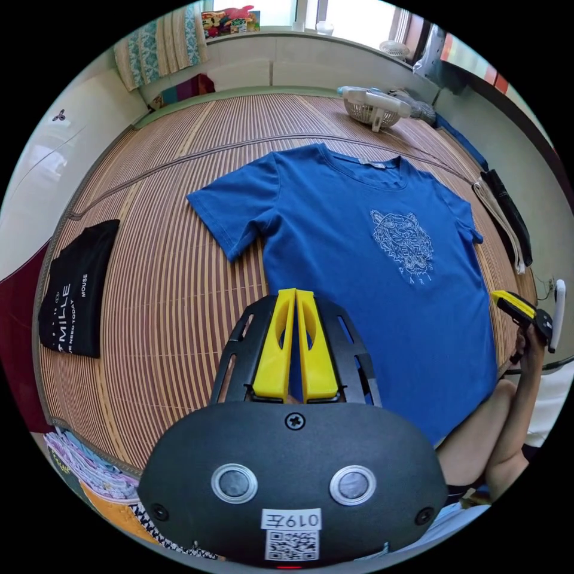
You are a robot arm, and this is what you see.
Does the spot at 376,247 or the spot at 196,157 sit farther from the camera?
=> spot at 196,157
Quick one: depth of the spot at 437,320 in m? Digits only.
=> 0.347
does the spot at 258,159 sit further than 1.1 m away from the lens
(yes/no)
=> no
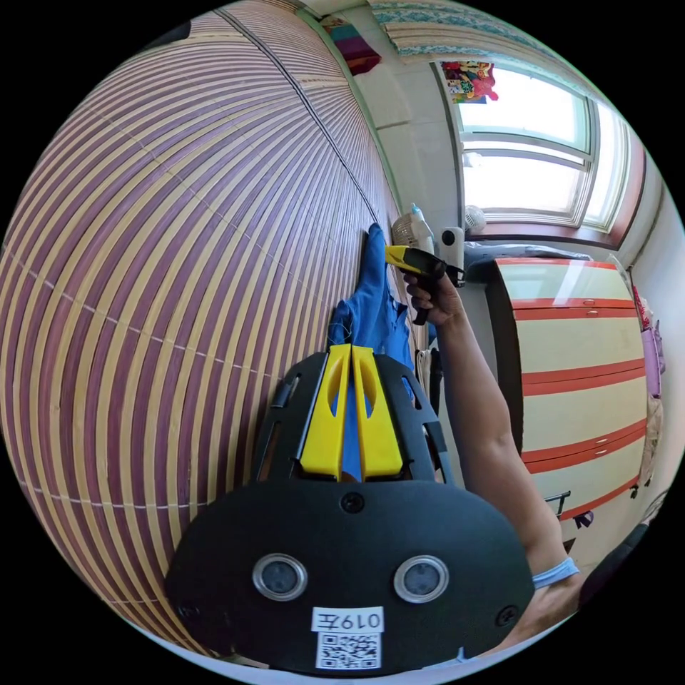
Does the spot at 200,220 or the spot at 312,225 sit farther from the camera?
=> spot at 312,225
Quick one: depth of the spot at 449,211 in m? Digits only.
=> 1.946
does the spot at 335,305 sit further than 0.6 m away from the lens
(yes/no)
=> no
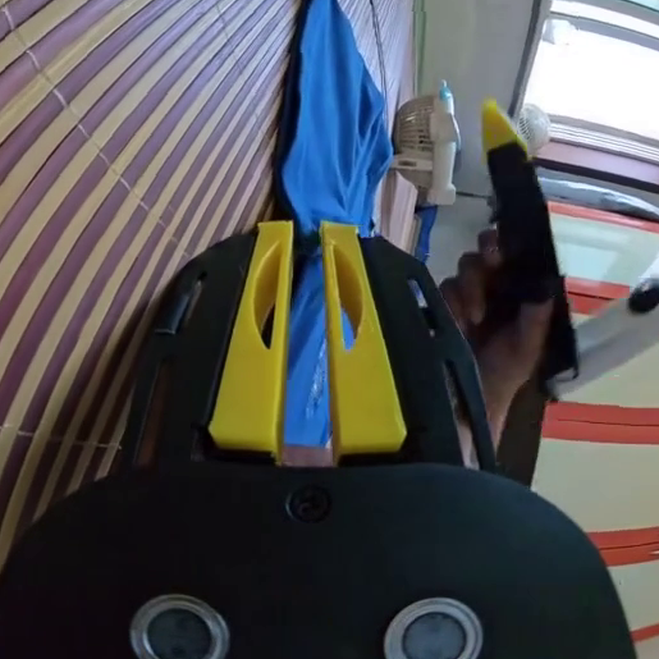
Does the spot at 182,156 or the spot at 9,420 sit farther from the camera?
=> spot at 182,156
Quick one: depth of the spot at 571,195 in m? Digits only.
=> 2.555
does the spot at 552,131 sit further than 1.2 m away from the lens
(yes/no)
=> yes
